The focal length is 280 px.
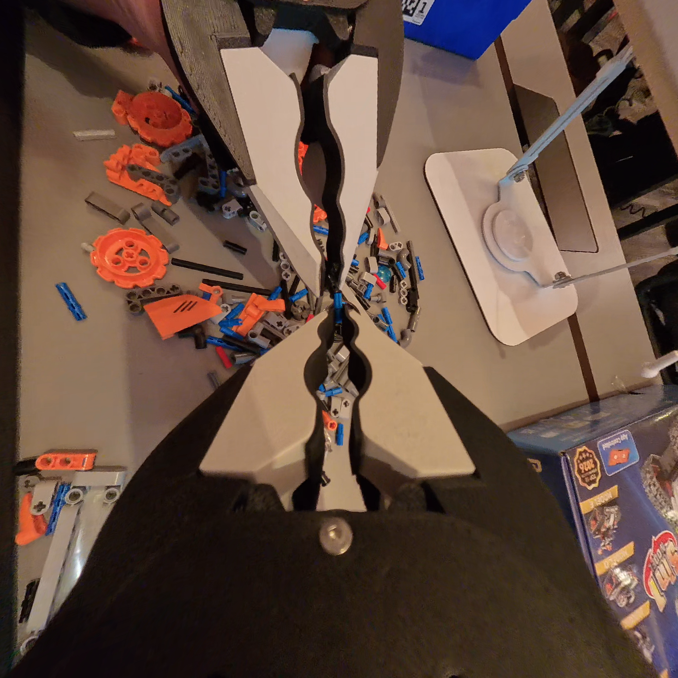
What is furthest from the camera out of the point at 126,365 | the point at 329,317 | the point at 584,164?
the point at 584,164

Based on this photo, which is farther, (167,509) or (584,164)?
(584,164)

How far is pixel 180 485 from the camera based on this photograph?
0.060 meters

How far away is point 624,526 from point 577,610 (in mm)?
285

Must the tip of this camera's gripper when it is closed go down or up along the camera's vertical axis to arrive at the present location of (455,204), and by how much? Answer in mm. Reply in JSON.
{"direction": "up", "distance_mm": 131}

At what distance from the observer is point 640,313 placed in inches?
16.38

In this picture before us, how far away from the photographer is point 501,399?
0.286m

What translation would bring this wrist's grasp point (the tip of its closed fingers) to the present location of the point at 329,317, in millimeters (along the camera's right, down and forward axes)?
(-5, 6, -30)

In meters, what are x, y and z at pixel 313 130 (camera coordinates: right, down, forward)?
(-0.012, -0.102, 0.139)

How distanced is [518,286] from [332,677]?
0.367 m

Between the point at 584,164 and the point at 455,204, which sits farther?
the point at 584,164

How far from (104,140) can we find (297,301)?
16.9cm

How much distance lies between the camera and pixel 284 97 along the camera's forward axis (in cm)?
10.8

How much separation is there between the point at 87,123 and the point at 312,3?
0.623ft

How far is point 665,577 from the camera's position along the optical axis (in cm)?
23.3

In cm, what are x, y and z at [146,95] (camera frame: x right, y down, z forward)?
(-13.4, -17.0, 19.8)

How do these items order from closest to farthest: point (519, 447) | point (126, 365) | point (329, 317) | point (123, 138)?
1. point (329, 317)
2. point (126, 365)
3. point (123, 138)
4. point (519, 447)

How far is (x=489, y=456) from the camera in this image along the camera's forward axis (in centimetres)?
6.7

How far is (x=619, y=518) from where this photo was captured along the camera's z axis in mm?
226

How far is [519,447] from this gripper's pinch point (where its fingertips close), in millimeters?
214

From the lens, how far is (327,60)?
0.126 meters

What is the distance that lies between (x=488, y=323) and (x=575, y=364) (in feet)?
0.469

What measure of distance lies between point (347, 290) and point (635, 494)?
11.65 inches

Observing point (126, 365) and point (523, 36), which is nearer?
point (126, 365)

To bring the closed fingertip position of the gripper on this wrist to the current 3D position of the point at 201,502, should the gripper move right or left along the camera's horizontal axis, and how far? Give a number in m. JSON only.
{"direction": "left", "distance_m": 0.028}

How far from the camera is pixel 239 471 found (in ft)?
0.208

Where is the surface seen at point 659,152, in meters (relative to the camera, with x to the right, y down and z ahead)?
(1.576, -0.919, 1.398)
